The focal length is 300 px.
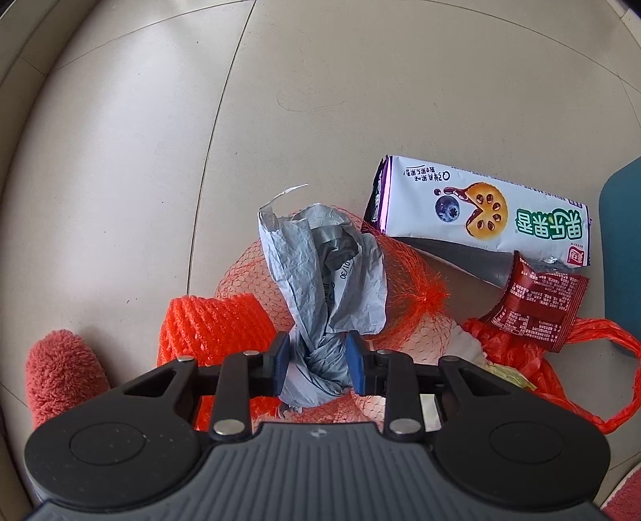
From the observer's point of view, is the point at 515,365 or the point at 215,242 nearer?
the point at 515,365

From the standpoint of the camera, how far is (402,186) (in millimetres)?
181

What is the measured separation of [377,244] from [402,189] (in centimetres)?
5.7

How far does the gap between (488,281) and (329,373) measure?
12.7 centimetres

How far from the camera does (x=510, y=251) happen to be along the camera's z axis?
0.173 metres

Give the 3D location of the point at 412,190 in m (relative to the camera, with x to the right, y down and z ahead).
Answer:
(0.059, -0.048, 0.180)

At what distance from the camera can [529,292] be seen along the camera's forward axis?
16.1 cm

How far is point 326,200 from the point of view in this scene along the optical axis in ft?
0.771

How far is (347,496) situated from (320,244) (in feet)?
0.366

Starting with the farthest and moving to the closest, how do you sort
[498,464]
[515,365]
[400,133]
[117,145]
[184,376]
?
[117,145]
[400,133]
[515,365]
[184,376]
[498,464]

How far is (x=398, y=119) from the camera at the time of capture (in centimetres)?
23.6

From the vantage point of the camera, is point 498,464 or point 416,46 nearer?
point 498,464

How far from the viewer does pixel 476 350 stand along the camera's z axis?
0.164 meters

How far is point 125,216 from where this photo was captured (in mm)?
253

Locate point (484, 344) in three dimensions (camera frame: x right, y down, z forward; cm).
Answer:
(11.5, 5.5, 18.1)

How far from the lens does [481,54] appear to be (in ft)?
0.774

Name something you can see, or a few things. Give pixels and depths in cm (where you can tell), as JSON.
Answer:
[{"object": "dark red sachet", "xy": [537, 308], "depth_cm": 16.1}, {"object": "red fuzzy slipper", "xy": [60, 368]}, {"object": "orange net bag", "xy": [408, 289]}, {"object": "orange plastic bag", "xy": [580, 360]}, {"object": "crumpled grey plastic wrapper", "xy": [324, 256], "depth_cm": 14.0}]
